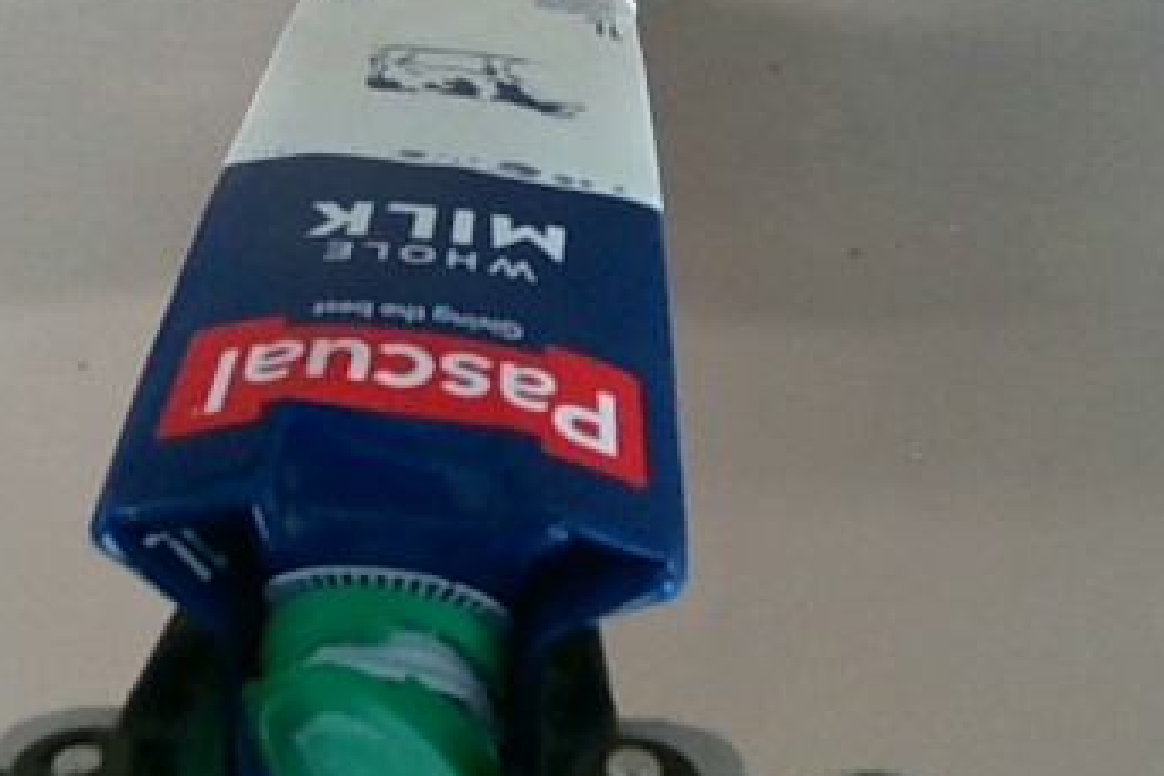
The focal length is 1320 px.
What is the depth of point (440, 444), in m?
0.14
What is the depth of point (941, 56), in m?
0.33
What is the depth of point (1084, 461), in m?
0.38
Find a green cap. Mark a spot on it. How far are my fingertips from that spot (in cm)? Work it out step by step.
Where the fingertips would meet: pixel (387, 707), depth: about 16.4 cm
Green cap: pixel (386, 764), depth: about 12.9 cm
Ahead = object depth - fingertip depth = 12.9 - 16.4 = -3.5 cm
Right of the fingertips: about 0.2 cm
Down from the fingertips: about -0.8 cm
Distance = sqrt(ahead^2 + right^2 + down^2) = sqrt((-3.5)^2 + 0.2^2 + (-0.8)^2) = 3.6 cm
